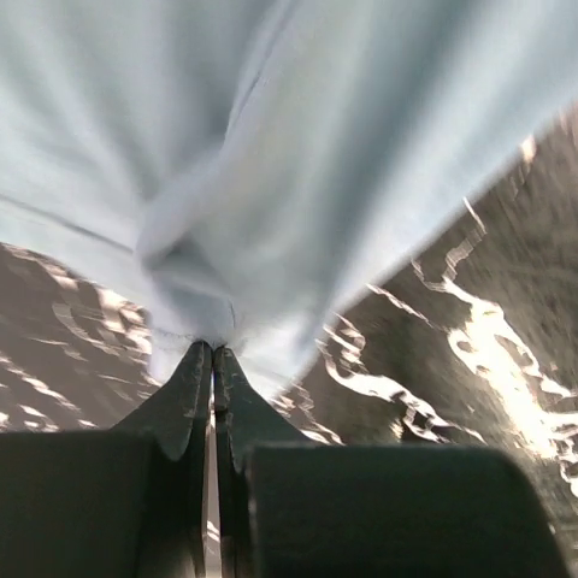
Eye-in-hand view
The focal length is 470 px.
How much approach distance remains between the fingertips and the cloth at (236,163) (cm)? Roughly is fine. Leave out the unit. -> 6
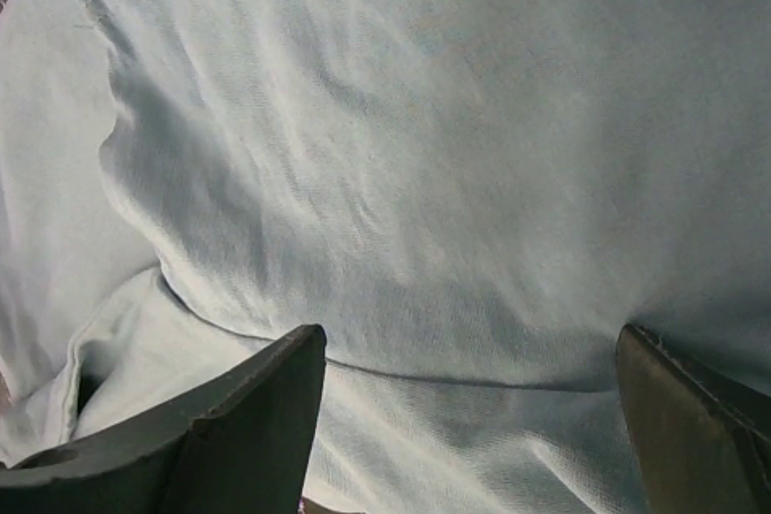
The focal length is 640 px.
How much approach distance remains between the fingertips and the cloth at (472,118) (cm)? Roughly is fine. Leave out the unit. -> 4
